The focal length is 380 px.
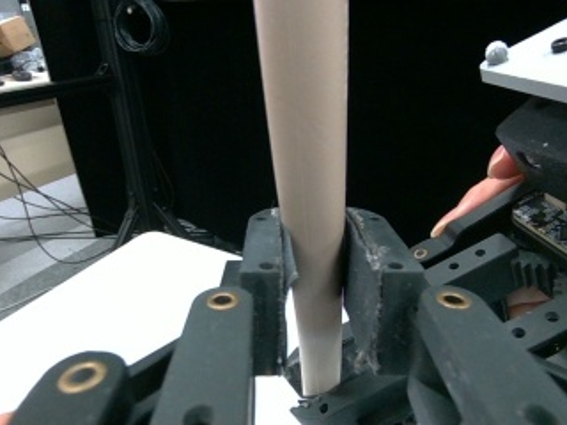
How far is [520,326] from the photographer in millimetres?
116

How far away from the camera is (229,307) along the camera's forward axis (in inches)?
2.65

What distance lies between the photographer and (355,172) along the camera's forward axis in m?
1.151

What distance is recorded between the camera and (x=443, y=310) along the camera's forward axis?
2.58 inches

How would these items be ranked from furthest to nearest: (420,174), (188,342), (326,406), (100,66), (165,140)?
1. (165,140)
2. (100,66)
3. (420,174)
4. (326,406)
5. (188,342)

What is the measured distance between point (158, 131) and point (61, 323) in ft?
3.712

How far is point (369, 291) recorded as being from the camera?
0.263ft

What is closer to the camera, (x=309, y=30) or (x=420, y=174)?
(x=309, y=30)

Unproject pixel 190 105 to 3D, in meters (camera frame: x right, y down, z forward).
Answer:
(-0.324, -0.374, 1.336)

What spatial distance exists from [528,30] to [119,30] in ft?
3.677

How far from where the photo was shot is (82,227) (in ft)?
6.399

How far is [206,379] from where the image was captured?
5.2cm

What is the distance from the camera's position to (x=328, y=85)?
0.073m

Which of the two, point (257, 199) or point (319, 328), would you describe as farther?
point (257, 199)

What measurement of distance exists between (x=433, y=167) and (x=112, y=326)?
2.900 ft

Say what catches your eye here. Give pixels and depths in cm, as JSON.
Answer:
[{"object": "handle", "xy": [303, 133], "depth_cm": 7.7}]

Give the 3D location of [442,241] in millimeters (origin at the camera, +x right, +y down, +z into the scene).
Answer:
(61, 11, 148)
